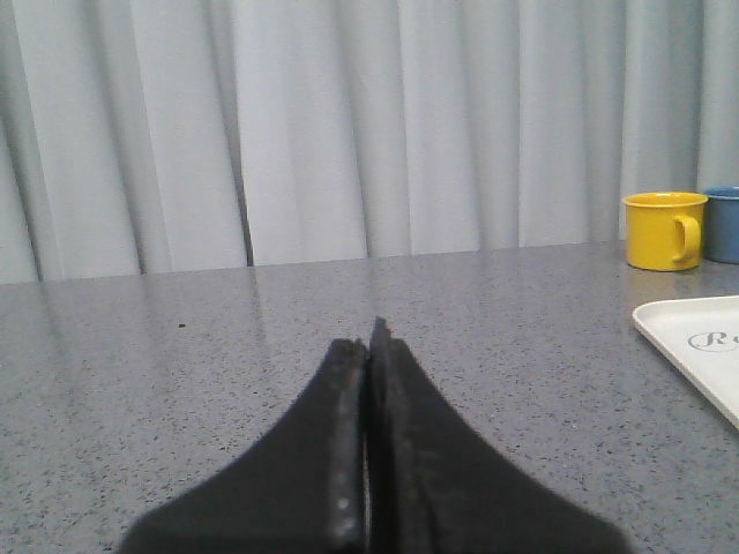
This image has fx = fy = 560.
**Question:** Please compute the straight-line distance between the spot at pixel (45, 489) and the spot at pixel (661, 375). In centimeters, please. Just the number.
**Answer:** 36.4

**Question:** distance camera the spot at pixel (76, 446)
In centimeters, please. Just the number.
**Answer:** 34.7

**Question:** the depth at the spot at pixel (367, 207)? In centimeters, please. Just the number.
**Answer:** 72.6

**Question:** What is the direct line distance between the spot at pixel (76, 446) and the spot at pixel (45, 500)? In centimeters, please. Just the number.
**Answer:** 5.2

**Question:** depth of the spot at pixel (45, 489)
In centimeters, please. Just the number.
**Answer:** 30.6

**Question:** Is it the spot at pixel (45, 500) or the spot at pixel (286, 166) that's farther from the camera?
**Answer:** spot at pixel (286, 166)

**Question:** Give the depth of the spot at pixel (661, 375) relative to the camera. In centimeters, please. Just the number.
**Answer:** 35.9

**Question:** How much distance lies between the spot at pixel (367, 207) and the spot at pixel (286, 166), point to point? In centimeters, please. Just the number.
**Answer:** 11.4

